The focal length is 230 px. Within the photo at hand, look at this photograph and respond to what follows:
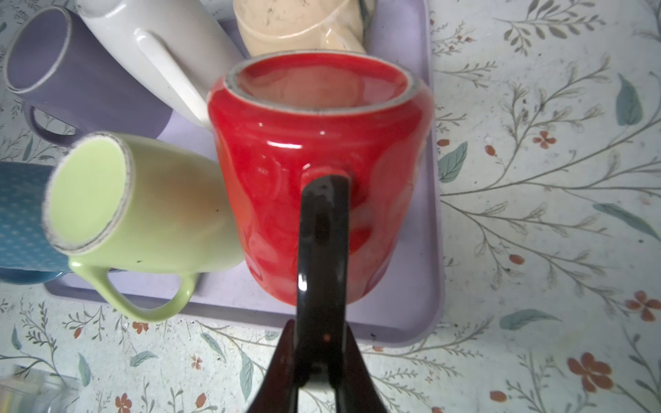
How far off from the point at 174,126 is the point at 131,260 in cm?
17.9

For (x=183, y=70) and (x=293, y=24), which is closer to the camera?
(x=293, y=24)

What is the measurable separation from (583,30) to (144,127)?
0.378m

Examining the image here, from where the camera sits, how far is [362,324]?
0.534 ft

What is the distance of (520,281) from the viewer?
14.7 cm

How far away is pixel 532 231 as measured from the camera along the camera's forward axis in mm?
151

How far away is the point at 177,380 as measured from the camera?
0.194 m

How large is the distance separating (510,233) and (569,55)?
0.128m

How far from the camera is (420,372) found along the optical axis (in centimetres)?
15.2

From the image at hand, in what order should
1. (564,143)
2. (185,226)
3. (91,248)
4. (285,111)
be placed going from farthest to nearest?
(564,143) > (185,226) > (91,248) > (285,111)

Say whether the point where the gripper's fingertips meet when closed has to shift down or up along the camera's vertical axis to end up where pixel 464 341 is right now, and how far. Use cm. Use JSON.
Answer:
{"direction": "down", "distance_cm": 3.4}

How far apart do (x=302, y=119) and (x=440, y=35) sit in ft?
0.647

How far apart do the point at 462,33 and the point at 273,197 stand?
214 millimetres

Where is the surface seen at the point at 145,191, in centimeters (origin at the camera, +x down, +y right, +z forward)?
(-0.4, -8.3, 11.1)

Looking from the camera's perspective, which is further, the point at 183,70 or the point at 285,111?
the point at 183,70

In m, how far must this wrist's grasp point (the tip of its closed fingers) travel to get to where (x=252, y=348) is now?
0.118

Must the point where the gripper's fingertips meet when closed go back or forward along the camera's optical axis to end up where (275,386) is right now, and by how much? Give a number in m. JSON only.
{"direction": "back", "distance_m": 0.037}

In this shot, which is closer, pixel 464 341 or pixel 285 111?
pixel 285 111

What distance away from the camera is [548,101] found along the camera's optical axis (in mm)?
163

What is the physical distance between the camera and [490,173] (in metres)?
0.163

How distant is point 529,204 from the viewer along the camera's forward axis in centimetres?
15.4

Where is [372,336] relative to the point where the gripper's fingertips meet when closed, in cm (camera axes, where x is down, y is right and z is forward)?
(3.3, 3.7, 5.9)

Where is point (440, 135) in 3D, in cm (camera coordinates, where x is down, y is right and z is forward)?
(-4.7, 9.3, 17.6)

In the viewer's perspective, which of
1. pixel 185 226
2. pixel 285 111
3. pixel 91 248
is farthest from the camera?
pixel 185 226

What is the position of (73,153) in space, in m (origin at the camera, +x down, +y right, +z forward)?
(-0.023, -0.126, 0.119)

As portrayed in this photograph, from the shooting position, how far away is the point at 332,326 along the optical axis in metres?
0.061

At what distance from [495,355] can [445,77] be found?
18.6cm
